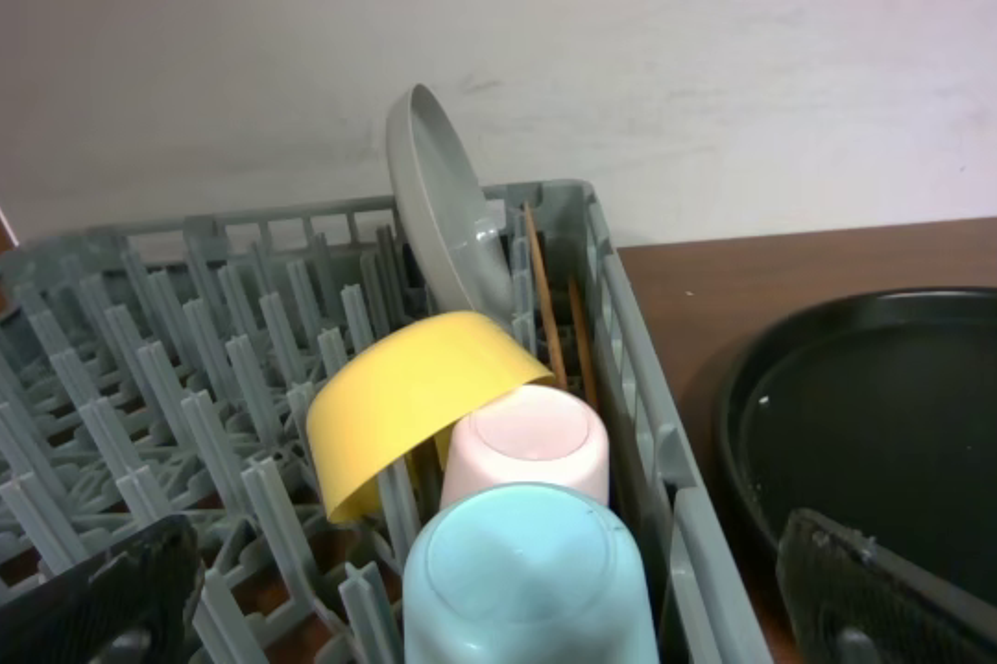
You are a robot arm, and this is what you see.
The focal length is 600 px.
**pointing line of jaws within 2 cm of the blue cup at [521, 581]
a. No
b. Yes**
a. No

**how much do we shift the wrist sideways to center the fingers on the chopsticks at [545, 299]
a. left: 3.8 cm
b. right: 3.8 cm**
b. right: 3.8 cm

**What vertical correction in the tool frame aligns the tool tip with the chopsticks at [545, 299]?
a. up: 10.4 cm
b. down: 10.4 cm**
b. down: 10.4 cm

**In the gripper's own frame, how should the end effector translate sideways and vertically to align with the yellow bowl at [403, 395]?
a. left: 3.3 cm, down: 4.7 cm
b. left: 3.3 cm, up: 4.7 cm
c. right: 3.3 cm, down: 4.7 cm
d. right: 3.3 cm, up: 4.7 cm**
a. left: 3.3 cm, down: 4.7 cm

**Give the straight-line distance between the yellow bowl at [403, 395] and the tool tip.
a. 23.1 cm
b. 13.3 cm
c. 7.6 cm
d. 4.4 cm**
b. 13.3 cm

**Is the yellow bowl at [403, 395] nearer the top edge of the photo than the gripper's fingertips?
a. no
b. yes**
b. yes

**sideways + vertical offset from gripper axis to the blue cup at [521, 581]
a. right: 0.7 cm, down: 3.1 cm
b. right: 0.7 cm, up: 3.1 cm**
a. right: 0.7 cm, down: 3.1 cm

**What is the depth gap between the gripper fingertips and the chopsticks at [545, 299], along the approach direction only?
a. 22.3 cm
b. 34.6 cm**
b. 34.6 cm

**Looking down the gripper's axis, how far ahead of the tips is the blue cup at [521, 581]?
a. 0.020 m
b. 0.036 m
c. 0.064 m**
a. 0.020 m

